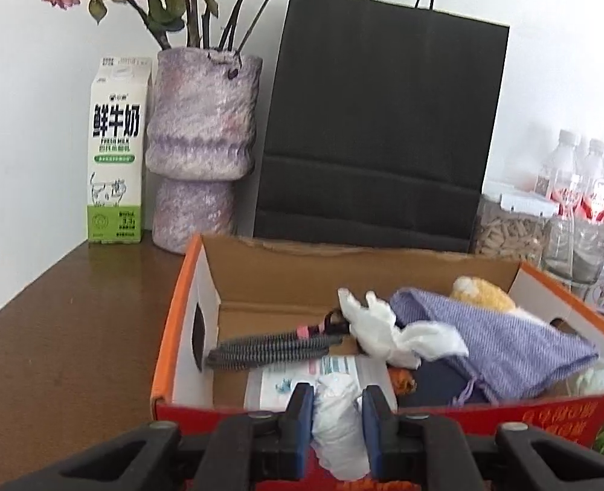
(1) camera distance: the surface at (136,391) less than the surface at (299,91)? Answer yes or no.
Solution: Yes.
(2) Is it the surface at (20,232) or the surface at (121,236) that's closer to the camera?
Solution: The surface at (121,236).
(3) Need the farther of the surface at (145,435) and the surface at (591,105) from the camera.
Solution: The surface at (591,105).
